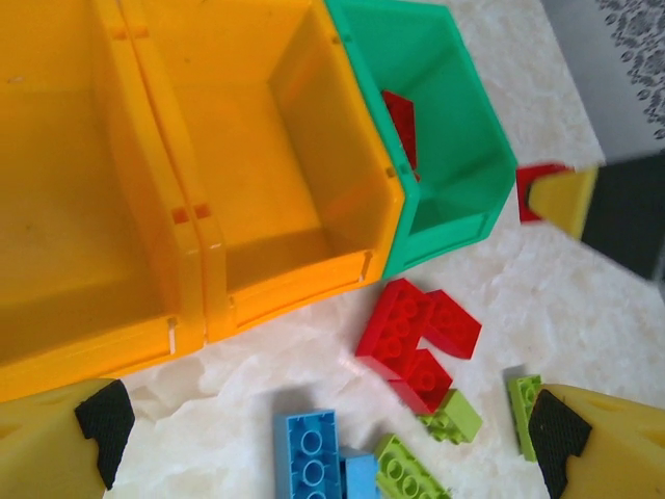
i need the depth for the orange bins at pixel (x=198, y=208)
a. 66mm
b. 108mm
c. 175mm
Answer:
c.
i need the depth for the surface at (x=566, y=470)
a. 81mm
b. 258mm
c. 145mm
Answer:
a.
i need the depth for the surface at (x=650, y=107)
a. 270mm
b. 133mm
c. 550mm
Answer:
c.
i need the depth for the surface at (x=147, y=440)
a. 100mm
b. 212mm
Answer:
b.
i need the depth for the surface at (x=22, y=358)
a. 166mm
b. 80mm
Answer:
a.
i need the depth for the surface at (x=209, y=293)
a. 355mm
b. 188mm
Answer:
b.
